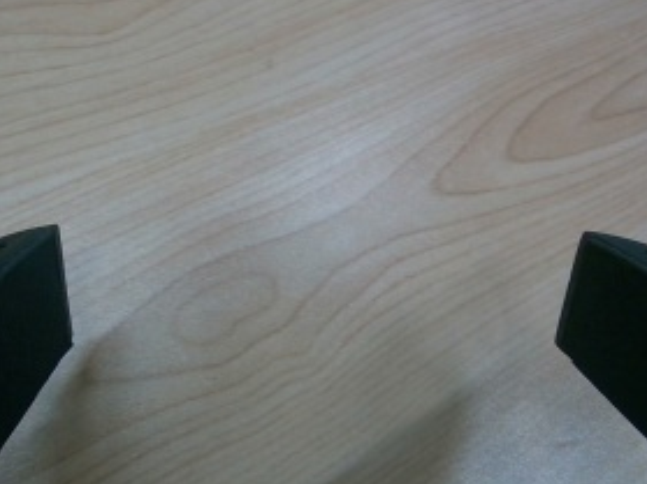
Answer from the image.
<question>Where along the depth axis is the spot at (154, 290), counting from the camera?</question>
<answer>Roughly 108mm.</answer>
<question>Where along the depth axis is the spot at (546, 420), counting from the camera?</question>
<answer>Roughly 115mm.</answer>
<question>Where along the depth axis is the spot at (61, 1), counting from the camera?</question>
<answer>Roughly 146mm.</answer>
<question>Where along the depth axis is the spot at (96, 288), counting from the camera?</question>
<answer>Roughly 105mm.</answer>
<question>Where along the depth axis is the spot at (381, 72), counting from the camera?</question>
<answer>Roughly 160mm.</answer>
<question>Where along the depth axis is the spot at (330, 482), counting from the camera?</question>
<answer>Roughly 98mm.</answer>
